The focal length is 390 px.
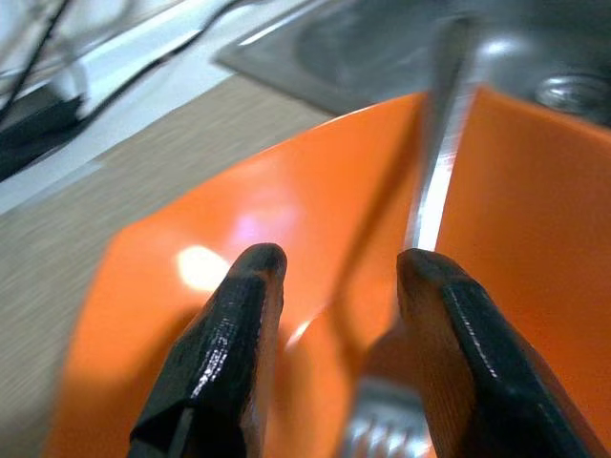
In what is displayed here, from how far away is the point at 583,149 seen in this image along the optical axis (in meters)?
0.120

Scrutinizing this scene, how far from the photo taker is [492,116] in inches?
5.37

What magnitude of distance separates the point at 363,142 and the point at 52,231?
0.231 metres

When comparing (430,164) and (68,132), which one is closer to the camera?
(430,164)

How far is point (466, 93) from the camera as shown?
0.141 meters

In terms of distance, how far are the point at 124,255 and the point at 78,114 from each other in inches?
11.07

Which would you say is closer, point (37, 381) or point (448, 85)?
point (448, 85)

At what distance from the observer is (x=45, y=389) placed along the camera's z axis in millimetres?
188

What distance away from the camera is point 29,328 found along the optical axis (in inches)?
8.43

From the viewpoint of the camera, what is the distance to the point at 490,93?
13.8 centimetres

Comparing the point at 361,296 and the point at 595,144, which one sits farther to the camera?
the point at 361,296

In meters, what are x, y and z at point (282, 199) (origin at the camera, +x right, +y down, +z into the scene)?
(-0.012, -0.013, 0.155)

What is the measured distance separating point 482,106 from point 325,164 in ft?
0.202

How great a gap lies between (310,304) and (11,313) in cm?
18.7

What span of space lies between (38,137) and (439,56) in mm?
341

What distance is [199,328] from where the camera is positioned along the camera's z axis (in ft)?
0.225

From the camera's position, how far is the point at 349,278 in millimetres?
162

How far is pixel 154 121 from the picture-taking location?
0.332 meters

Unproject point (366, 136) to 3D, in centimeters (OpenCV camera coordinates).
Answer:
(2.2, -3.8, 15.2)

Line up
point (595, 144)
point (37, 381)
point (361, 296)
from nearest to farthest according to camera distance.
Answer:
point (595, 144), point (361, 296), point (37, 381)

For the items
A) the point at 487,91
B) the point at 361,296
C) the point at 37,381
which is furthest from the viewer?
the point at 37,381

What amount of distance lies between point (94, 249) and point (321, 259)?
0.536 feet

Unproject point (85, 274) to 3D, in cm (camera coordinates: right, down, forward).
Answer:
(-13.6, 2.5, 23.0)
